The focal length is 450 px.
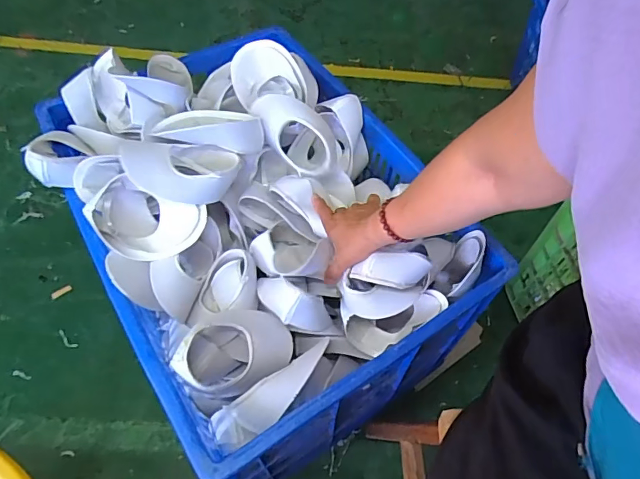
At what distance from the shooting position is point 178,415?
1.687ft

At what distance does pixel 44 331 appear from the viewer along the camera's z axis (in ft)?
3.145

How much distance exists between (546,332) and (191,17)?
5.183 feet

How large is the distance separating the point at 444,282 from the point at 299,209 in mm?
256

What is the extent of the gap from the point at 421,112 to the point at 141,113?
859 mm

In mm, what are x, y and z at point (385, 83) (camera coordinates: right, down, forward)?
(211, -502, 1431)

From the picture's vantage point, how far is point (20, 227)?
1097 millimetres

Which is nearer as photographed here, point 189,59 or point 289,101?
point 289,101

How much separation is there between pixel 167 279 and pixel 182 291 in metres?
0.026

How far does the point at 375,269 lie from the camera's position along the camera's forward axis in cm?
57.1

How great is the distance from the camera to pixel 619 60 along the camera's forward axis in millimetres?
182

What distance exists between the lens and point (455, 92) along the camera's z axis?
1424 millimetres

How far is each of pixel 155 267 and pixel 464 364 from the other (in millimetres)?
660

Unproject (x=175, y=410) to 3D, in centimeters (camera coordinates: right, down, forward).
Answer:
(-16.0, 19.0, 51.7)

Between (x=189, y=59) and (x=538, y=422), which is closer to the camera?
(x=538, y=422)

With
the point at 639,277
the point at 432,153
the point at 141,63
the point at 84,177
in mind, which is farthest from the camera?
the point at 141,63

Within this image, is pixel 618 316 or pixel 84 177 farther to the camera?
pixel 84 177

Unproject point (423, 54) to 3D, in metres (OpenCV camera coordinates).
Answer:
(0.360, -0.639, 1.528)

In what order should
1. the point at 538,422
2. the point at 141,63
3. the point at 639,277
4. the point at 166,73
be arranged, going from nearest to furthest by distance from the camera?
the point at 639,277 → the point at 538,422 → the point at 166,73 → the point at 141,63

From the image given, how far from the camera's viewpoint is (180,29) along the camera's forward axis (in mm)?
1511

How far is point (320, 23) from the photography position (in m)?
1.602

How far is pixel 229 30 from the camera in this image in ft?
5.230

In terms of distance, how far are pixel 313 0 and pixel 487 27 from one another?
0.656 metres
